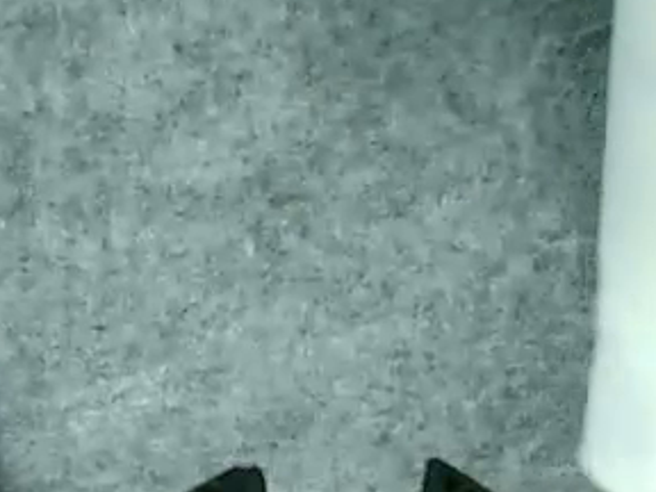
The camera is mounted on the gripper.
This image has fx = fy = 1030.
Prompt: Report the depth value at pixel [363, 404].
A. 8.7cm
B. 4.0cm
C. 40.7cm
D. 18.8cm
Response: D.

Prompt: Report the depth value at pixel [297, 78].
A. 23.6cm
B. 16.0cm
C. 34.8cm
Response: B.

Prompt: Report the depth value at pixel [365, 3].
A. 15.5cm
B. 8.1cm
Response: A.

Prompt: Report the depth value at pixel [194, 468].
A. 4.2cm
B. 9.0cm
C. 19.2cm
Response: C.

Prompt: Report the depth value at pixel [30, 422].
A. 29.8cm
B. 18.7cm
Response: B.

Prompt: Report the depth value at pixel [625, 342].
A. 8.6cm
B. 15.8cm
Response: B.

